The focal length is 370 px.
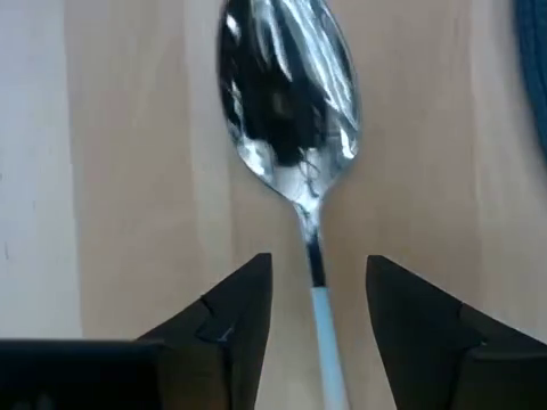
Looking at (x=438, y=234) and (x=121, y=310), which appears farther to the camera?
(x=121, y=310)

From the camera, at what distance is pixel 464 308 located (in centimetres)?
6.9

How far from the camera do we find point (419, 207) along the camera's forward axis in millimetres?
120

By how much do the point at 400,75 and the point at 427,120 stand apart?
0.057 feet

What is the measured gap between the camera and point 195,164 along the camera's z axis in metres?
0.134

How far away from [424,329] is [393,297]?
0.014 metres

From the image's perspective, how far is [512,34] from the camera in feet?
0.375

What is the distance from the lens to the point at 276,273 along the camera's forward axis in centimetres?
12.9

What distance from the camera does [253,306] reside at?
0.076 meters

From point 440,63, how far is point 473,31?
0.014 meters

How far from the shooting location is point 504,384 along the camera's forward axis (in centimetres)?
4.6

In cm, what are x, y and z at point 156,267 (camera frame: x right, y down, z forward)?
(-4.3, 2.3, 13.7)

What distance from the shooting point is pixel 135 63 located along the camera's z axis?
13.8 centimetres

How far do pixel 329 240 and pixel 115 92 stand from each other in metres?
0.096

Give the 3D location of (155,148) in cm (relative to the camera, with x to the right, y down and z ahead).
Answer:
(-4.3, -2.1, 13.7)

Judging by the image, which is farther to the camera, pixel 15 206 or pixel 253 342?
pixel 15 206

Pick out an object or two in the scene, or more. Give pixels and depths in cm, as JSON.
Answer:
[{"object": "spoon", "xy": [288, 108], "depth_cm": 12.1}]

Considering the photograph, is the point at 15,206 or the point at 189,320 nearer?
the point at 189,320
